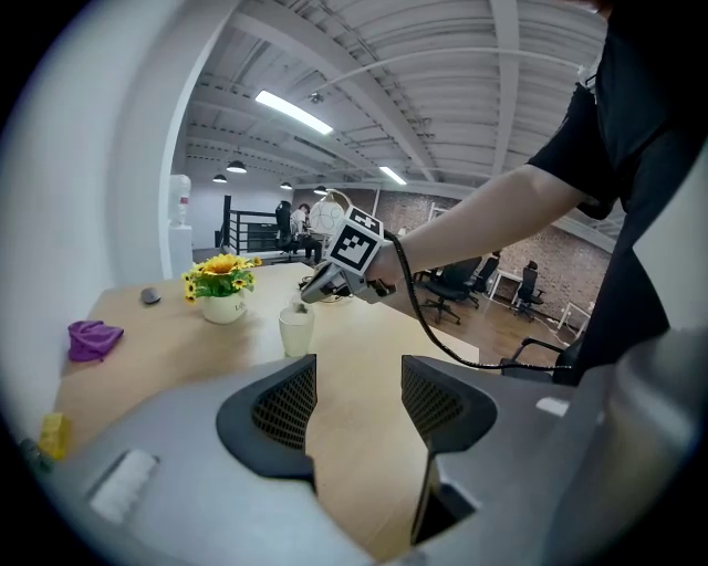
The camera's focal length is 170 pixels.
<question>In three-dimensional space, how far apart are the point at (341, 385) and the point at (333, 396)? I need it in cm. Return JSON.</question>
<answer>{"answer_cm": 3.0}</answer>
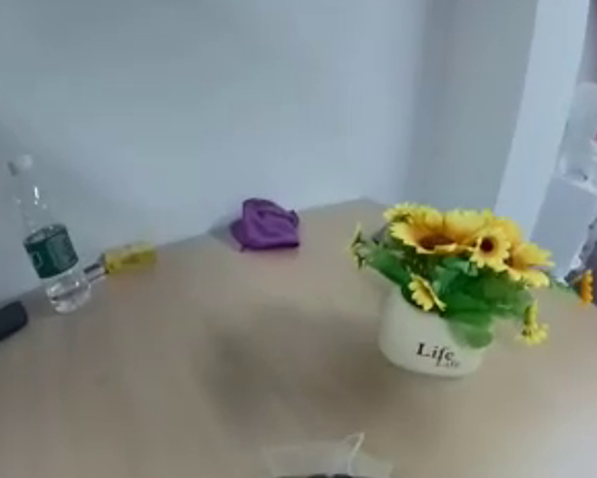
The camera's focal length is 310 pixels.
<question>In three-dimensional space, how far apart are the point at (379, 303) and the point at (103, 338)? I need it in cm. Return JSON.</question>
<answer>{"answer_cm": 38.2}</answer>
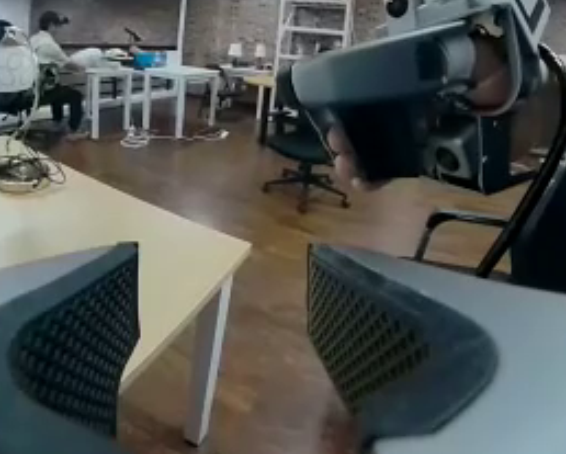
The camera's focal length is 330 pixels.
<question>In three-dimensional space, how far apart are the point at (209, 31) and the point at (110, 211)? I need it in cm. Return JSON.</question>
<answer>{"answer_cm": 487.1}</answer>
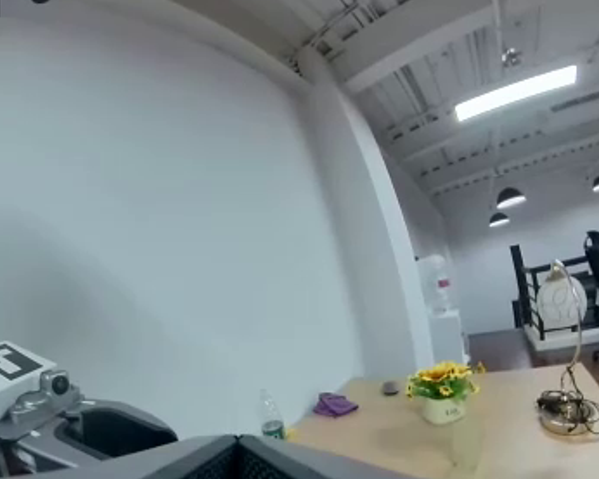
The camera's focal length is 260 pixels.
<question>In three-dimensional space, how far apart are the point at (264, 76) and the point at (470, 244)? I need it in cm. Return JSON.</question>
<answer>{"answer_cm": 527.9}</answer>
